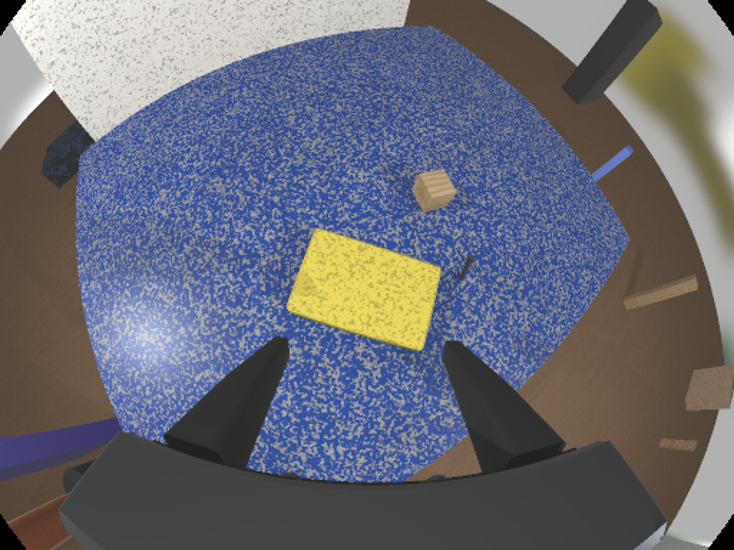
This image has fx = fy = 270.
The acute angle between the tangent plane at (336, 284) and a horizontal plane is 0°.
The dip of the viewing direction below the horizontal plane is 73°.
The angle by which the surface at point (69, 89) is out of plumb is 0°.
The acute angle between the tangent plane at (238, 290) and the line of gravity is 90°.
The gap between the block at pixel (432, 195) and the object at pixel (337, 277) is 58 millimeters.
